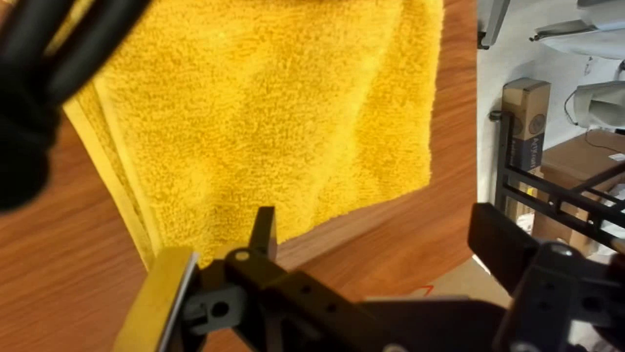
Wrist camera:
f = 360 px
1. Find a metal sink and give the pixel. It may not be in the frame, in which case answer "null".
null
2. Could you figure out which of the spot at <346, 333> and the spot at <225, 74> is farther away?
The spot at <225, 74>
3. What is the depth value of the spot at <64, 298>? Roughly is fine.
Approx. 180 millimetres
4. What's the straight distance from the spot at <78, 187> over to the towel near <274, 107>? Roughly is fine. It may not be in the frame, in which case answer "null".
Approx. 96 millimetres
